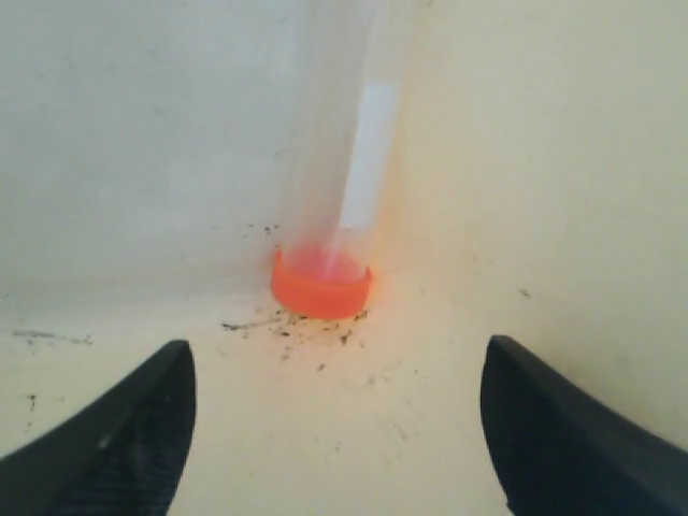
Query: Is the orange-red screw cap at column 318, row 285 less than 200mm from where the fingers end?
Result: yep
